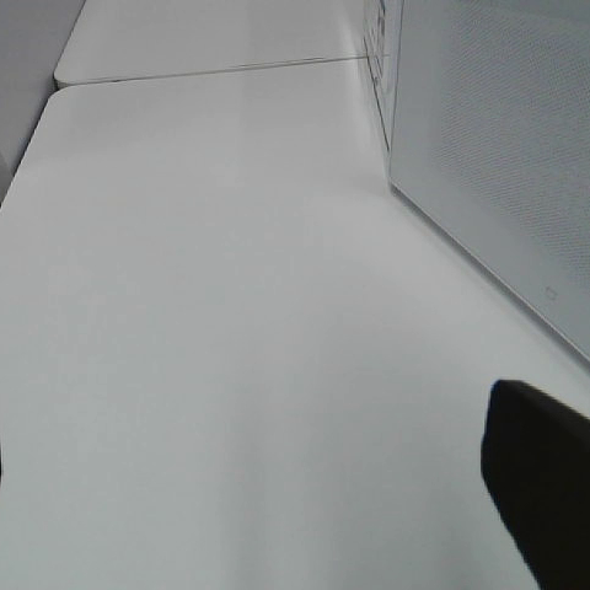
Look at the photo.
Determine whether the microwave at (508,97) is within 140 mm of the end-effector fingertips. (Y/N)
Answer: N.
